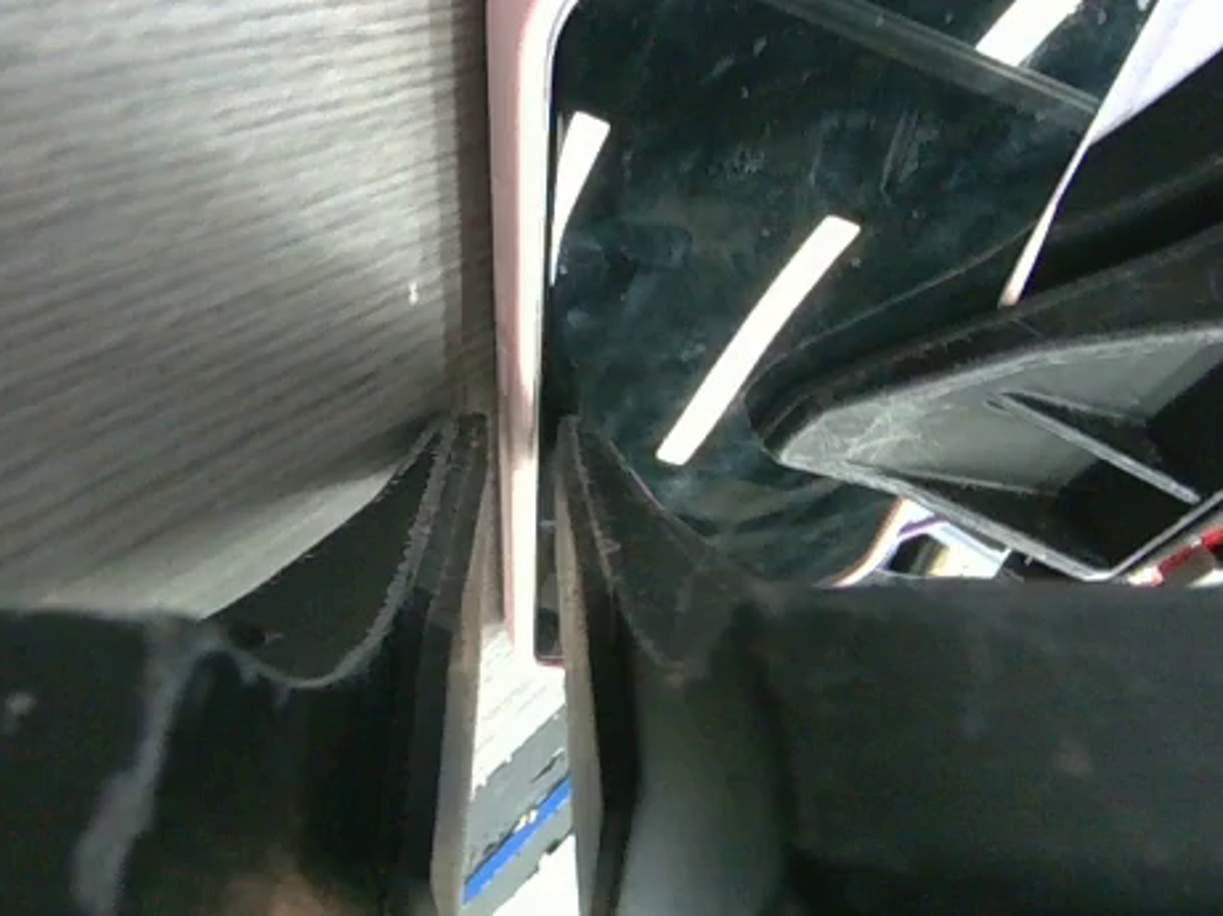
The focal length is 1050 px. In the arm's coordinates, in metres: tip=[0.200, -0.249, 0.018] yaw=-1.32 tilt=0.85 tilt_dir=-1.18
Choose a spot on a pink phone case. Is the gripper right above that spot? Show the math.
Pink phone case: pixel (513, 192)
Going straight down, the gripper lands at: (515, 433)
Offset right in the picture: about -0.001 m
Offset up in the picture: about 0.044 m
Picture right, in the arm's axes = (cos(yaw), sin(yaw)) = (cos(-1.32), sin(-1.32)) = (0.248, -0.969)
Picture up, in the arm's axes = (-sin(yaw), cos(yaw)) = (0.969, 0.248)
Move = offset right * picture right + offset up * picture up = -0.001 * (0.248, -0.969) + 0.044 * (0.969, 0.248) = (0.042, 0.012) m
Target = tip + move = (0.200, -0.249) + (0.042, 0.012) = (0.242, -0.237) m
Length of the move = sqrt(0.042^2 + 0.012^2) = 0.044 m
Lined up (within 0.02 m)? 0.044 >= 0.02, so no
